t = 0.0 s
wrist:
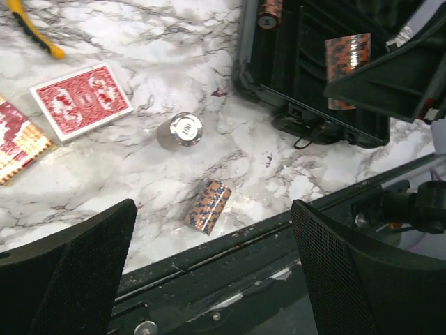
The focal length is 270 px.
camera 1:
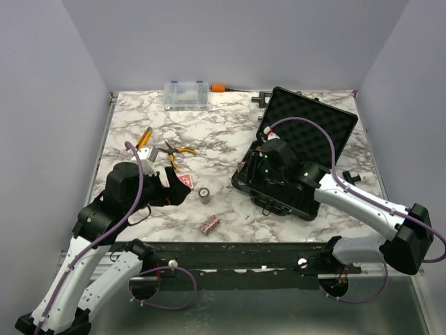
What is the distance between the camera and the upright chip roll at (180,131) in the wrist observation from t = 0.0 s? 314 mm from the camera.
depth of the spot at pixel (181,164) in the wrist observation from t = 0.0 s Approximately 383 mm.
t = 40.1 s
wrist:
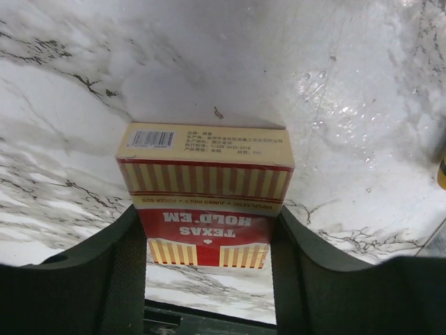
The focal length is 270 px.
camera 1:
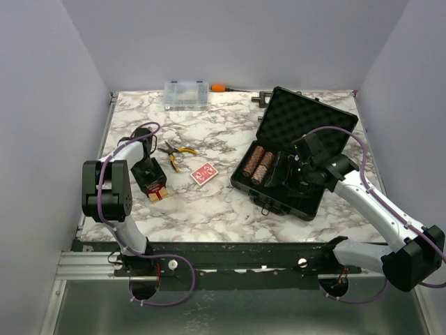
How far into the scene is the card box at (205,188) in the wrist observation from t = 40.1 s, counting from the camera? About 105 mm.
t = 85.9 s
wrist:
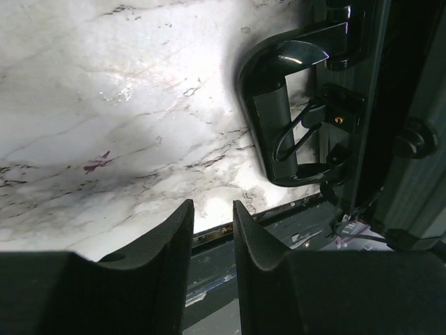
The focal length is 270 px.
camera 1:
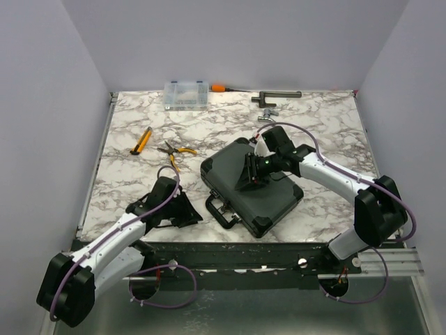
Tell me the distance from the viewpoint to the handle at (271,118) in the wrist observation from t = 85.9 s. I'd say 167 mm.
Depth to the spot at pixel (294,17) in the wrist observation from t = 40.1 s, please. Estimated at 81 mm.
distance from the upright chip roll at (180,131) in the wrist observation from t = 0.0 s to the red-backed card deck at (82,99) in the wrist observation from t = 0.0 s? Straight line: 119 mm.
